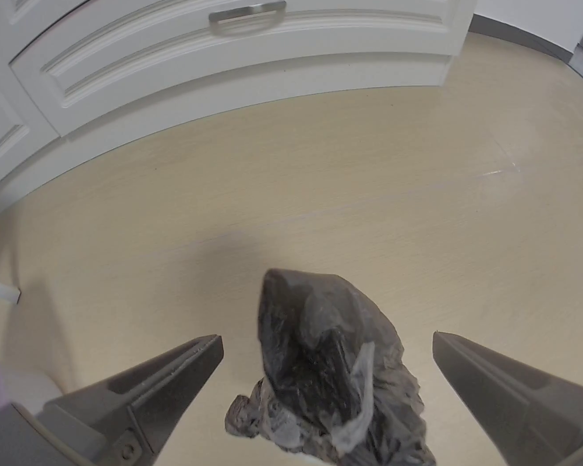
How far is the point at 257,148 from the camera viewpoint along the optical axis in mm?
334

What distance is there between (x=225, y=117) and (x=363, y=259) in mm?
340

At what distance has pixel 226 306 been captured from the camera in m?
0.235

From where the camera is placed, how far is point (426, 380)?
175mm

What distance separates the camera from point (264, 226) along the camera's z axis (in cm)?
27.2

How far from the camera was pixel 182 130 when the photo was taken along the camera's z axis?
38.1 cm

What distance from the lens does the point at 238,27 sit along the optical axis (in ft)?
0.845

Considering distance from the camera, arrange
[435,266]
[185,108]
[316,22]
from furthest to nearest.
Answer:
[185,108], [316,22], [435,266]

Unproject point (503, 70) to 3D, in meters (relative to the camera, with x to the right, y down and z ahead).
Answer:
(0.666, -0.528, 0.441)

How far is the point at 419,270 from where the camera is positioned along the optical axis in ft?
0.739

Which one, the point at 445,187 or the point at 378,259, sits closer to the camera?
the point at 378,259

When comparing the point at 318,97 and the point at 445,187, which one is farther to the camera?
the point at 318,97

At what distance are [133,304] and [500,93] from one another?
85.1 cm

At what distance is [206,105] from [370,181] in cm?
31.8

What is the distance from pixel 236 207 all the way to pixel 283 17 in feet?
0.928

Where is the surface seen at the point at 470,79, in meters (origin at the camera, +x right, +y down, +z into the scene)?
(0.449, -0.397, 0.405)

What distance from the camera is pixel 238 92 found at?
360 millimetres

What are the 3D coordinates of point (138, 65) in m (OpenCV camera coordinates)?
(-0.245, -0.251, 0.270)

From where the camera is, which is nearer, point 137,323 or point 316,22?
point 137,323

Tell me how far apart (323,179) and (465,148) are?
0.253 m

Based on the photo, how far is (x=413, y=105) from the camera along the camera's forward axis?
0.356 meters

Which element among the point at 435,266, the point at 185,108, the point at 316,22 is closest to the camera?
the point at 435,266

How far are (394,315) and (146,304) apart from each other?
0.906ft
